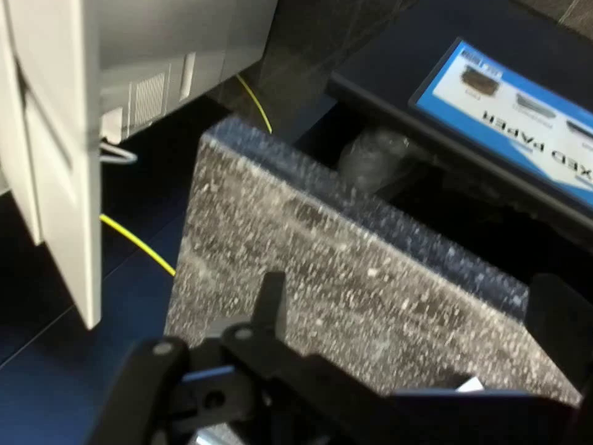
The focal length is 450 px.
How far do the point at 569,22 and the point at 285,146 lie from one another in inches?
33.57

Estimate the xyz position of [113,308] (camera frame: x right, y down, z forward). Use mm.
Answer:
(-337, 159, 860)

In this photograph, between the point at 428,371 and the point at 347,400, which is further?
the point at 428,371

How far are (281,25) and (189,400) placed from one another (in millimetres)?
1131

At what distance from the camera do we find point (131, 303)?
87.8 centimetres

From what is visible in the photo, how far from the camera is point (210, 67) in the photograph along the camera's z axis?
0.95m

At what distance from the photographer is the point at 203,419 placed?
0.373 feet

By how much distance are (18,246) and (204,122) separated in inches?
22.14

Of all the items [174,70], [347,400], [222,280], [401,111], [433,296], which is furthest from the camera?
[174,70]

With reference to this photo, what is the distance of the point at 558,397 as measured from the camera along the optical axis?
263 millimetres

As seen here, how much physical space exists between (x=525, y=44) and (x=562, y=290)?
1.972 ft

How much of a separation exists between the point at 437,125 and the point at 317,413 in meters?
0.36

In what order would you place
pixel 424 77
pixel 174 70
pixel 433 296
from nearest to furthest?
pixel 433 296 → pixel 424 77 → pixel 174 70

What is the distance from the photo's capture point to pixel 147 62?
750 millimetres

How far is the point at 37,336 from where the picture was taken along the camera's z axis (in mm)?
792

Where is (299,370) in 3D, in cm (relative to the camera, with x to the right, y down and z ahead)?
(0.1, 3.0, 9.3)

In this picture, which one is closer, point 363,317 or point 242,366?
point 242,366

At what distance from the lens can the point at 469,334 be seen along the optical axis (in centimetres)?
26.7

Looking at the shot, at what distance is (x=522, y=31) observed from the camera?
655 mm

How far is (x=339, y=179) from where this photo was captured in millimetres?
275

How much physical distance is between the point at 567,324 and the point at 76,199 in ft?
0.81

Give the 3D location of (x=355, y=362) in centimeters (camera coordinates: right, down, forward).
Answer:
(4.4, 10.4, 33.4)

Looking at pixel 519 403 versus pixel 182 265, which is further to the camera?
pixel 182 265
